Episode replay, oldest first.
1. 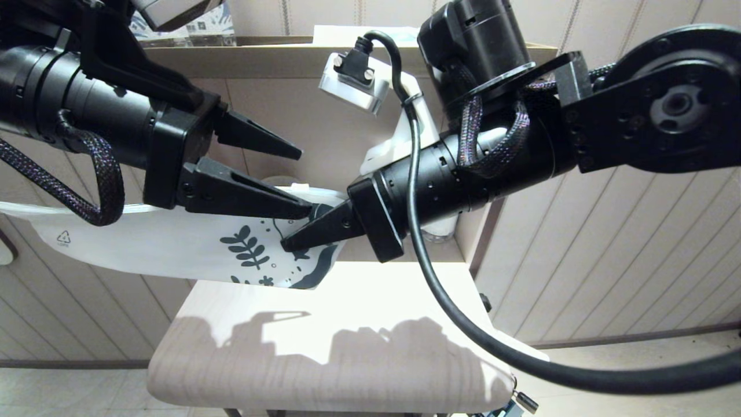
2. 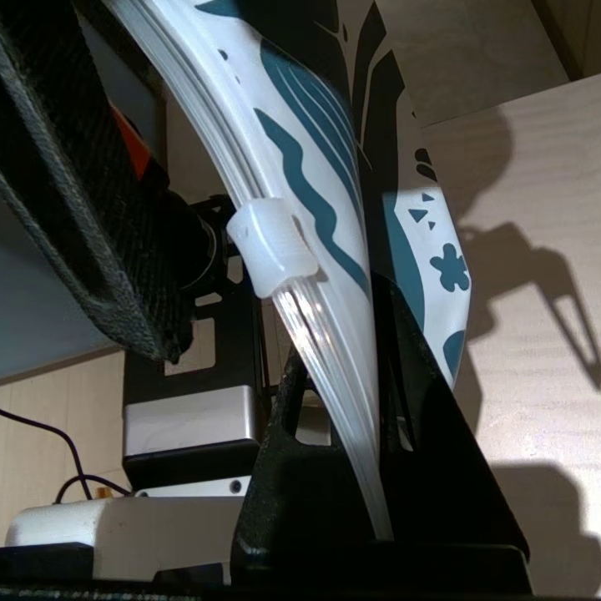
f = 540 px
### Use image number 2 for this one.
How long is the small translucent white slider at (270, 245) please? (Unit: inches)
Around 0.5 inches.

